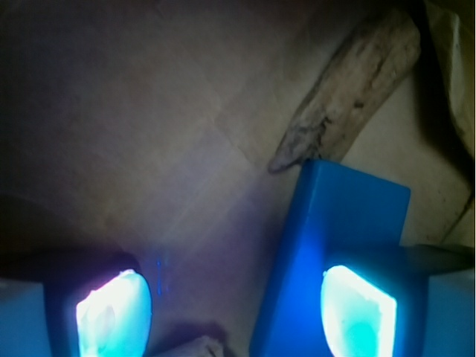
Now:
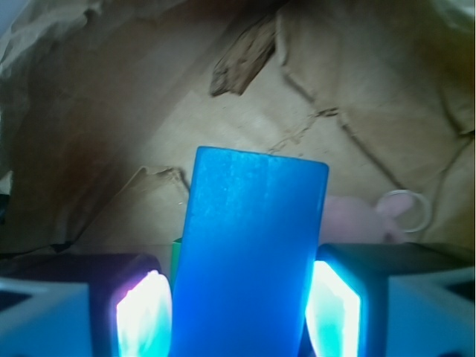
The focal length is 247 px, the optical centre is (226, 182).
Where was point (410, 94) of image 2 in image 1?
out of view
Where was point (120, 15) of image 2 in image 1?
out of view
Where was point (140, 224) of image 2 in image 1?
out of view
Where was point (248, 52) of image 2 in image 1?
[372, 86]
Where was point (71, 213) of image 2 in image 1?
out of view
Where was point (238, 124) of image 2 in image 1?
hidden
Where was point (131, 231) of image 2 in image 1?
out of view
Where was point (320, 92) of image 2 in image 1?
out of view
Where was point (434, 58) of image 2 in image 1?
out of view
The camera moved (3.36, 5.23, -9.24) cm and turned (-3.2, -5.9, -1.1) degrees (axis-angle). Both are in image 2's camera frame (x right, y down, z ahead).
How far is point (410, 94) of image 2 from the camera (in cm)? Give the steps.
In image 1: out of view, so can't triangulate
Depth by eye ≈ 14.9 cm
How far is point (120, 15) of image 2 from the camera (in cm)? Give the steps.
In image 1: out of view, so can't triangulate
Depth by eye ≈ 12.1 cm
